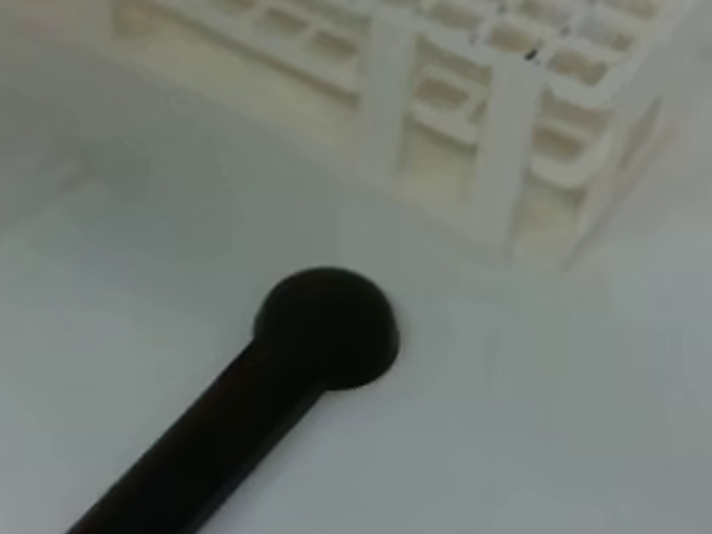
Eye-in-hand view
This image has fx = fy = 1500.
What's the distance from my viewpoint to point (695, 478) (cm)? approx. 42.9 cm
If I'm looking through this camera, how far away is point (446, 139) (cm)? approx. 47.4 cm
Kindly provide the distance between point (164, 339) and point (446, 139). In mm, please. approx. 110 mm
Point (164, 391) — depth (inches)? approx. 16.7 in
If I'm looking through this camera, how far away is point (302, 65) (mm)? approx. 473 mm
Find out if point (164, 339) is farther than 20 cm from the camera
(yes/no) yes
